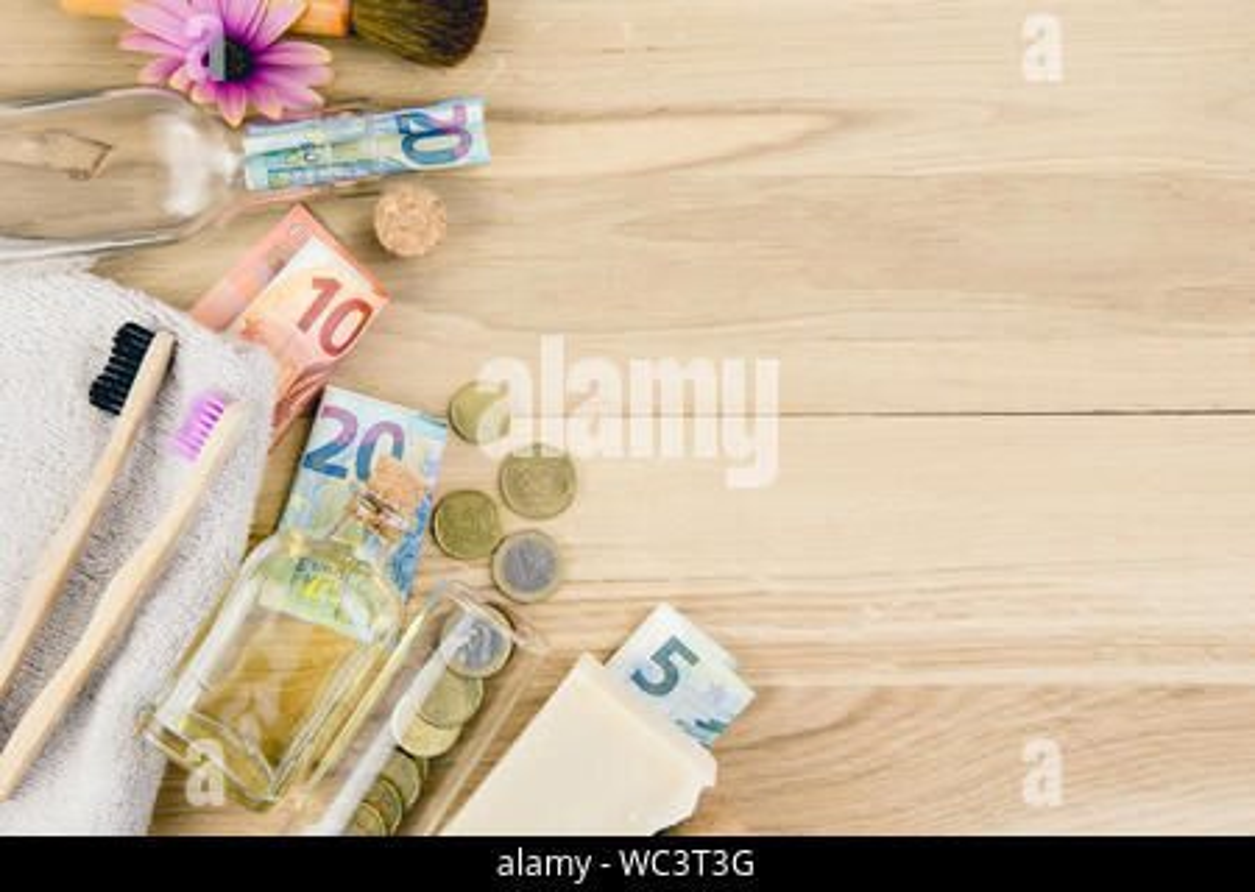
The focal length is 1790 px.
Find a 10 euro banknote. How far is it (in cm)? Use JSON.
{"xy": [297, 308], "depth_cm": 56.2}
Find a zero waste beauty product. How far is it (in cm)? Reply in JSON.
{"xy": [291, 648], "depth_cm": 54.8}
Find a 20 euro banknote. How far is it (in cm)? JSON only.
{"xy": [355, 461], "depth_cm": 56.7}
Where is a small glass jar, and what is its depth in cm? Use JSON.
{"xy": [422, 720], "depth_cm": 55.1}
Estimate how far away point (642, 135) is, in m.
0.577
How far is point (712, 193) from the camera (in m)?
0.579
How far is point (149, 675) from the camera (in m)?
0.536
